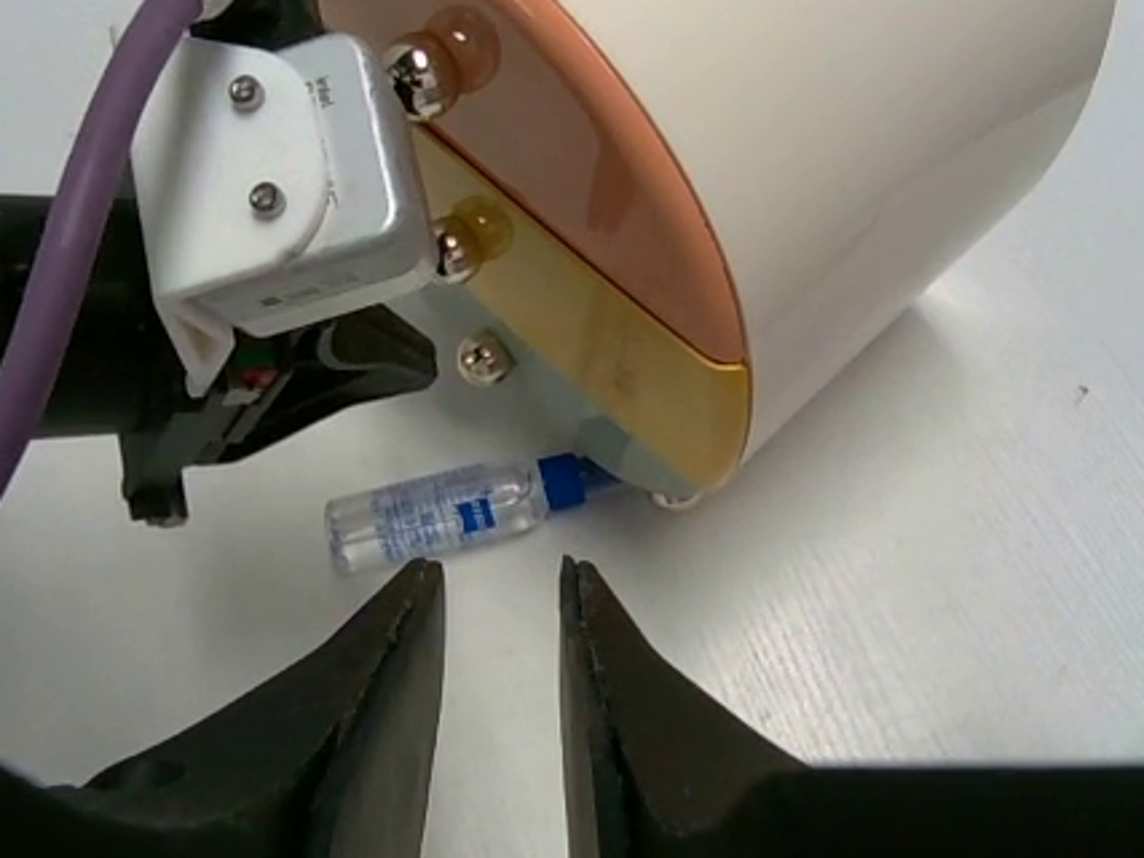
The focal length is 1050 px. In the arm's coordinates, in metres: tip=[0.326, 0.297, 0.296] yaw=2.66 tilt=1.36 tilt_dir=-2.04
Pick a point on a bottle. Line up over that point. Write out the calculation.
Bottle: pixel (451, 510)
Where the gripper would land: (584, 845)
Error right in the image ≈ -0.052 m
Error up in the image ≈ 0.128 m
Image right, in the arm's axes = (cos(yaw), sin(yaw)) = (cos(2.66), sin(2.66)) = (-0.886, 0.463)
Image up, in the arm's axes = (-sin(yaw), cos(yaw)) = (-0.463, -0.886)
Move = error right × image right + error up × image up = -0.052 × (-0.886, 0.463) + 0.128 × (-0.463, -0.886) = (-0.013, -0.137) m
New position = tip + move = (0.326, 0.297) + (-0.013, -0.137) = (0.313, 0.160) m
Length of the move = √((-0.013)² + (-0.137)²) = 0.138 m
Lined up before the move (within 0.02 m)? 0.138 ≥ 0.02, so no
